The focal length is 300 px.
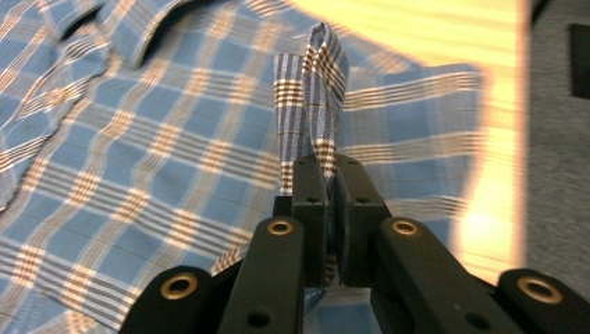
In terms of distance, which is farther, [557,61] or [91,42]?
[557,61]

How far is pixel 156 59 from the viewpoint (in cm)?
20.5

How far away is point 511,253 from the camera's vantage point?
143 mm

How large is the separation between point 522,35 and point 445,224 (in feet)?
0.48

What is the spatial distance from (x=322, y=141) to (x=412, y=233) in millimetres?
46

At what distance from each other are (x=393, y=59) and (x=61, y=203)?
0.710ft

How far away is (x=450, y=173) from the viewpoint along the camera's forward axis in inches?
6.35

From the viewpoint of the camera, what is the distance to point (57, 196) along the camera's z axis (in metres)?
0.17

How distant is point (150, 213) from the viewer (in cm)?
16.3

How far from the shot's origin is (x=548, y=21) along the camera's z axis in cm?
106.1

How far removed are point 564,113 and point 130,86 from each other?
3.845 ft

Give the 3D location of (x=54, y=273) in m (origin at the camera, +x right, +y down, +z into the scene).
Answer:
(-0.122, 0.054, 0.153)

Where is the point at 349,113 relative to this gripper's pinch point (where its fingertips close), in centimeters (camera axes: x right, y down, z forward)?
(2.4, -3.8, 6.8)

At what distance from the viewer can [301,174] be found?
0.304 ft

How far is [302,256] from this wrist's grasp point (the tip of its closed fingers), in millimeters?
52

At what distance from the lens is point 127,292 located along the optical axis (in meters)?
0.15

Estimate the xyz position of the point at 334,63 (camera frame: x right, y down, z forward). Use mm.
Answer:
(17, -43, 126)

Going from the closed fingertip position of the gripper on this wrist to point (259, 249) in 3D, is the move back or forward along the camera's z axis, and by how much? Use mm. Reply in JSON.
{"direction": "back", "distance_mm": 48}

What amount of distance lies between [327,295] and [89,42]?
0.746 ft

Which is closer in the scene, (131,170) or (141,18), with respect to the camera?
(131,170)

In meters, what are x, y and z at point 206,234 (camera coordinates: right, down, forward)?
(-0.045, 0.035, 0.156)

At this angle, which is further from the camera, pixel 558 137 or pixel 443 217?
pixel 558 137

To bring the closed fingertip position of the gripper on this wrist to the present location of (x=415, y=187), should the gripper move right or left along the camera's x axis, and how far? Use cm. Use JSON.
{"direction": "right", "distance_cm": 5.5}

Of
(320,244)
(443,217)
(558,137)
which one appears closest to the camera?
(320,244)

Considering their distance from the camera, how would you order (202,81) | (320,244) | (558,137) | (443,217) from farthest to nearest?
(558,137)
(202,81)
(443,217)
(320,244)

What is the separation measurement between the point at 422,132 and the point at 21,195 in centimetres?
23.1

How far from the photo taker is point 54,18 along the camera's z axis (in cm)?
22.2
